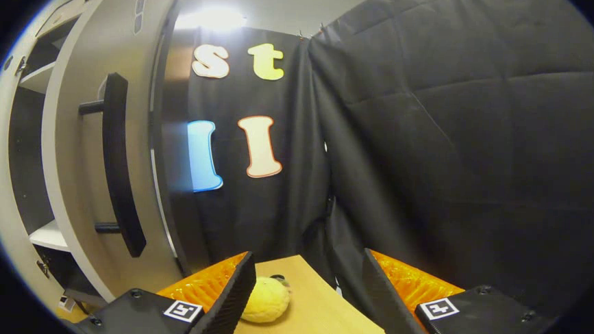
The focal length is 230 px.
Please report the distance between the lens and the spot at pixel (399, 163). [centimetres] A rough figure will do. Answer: 69cm
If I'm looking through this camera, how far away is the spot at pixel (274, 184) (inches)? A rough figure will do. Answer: 39in
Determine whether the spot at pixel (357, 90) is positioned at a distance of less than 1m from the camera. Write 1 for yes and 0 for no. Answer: 1
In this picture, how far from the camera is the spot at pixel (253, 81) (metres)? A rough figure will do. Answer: 0.97m
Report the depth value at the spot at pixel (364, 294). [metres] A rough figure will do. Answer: 0.83m
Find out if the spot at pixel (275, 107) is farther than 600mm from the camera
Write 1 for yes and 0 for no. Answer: 1
